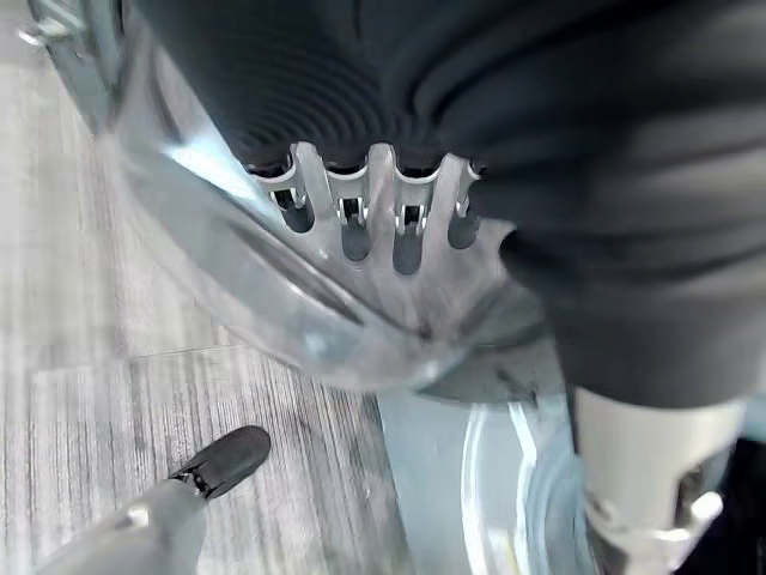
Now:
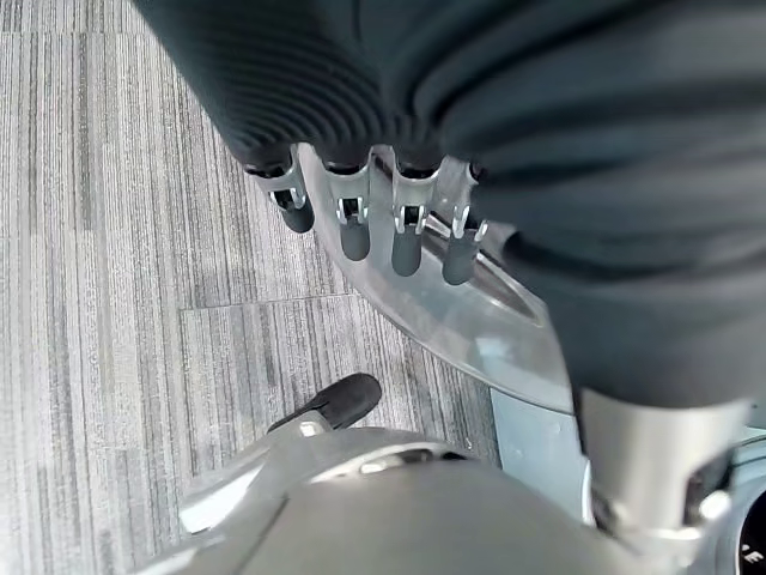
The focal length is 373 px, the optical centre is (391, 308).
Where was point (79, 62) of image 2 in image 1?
out of view
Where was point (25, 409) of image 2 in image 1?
out of view
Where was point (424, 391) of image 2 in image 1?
[318, 439]
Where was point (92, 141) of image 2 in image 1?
out of view
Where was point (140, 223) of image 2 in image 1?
out of view
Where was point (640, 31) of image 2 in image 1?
on the gripper
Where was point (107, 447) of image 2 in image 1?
out of view
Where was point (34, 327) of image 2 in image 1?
out of view
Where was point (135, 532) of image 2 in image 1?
out of view
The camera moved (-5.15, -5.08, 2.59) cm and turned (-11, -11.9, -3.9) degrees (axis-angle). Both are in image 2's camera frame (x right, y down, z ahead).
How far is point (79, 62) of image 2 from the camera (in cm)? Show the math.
Same point in image 1: out of view, so can't triangulate
Depth by eye ≈ 55.3 cm
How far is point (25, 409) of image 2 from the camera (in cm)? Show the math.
Same point in image 1: out of view, so can't triangulate
Depth by eye ≈ 48.3 cm
